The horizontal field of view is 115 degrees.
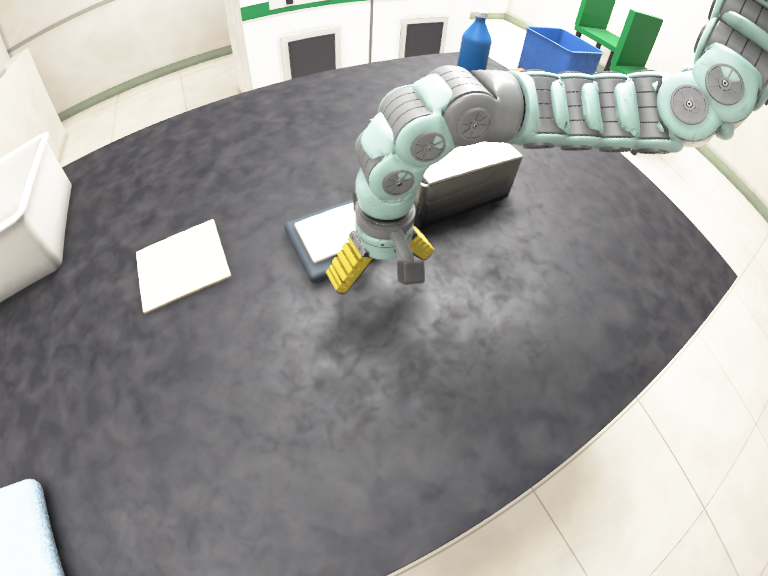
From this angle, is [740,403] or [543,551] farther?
[740,403]

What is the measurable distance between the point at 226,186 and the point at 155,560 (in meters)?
0.652

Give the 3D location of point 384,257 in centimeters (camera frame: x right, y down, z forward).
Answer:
(0.1, -3.6, 44.9)

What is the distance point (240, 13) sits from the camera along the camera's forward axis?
4.957 feet

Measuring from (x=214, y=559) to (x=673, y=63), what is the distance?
413.1 centimetres

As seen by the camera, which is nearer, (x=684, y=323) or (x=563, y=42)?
(x=684, y=323)

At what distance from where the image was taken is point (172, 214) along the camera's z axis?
64.8cm

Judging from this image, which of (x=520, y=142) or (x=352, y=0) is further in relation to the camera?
(x=352, y=0)

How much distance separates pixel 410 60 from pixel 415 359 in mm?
973

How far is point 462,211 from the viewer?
0.662 m

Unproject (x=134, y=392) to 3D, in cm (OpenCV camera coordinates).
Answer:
(-36.2, 15.1, 45.8)

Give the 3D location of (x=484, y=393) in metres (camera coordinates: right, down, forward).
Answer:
(0.136, 0.142, 0.490)

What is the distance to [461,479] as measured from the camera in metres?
0.426

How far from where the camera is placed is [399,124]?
0.313 metres

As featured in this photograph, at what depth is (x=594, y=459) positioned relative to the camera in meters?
1.134

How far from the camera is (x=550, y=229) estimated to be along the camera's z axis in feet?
2.185

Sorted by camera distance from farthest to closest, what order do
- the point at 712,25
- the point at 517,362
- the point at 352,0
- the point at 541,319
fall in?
the point at 352,0
the point at 541,319
the point at 517,362
the point at 712,25

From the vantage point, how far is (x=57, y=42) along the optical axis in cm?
180.3

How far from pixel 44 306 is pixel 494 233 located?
856mm

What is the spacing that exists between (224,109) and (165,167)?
24.7 cm

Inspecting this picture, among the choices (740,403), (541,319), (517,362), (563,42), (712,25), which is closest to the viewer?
(712,25)

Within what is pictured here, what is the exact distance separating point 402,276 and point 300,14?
1.989 metres

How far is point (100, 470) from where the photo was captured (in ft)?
1.272
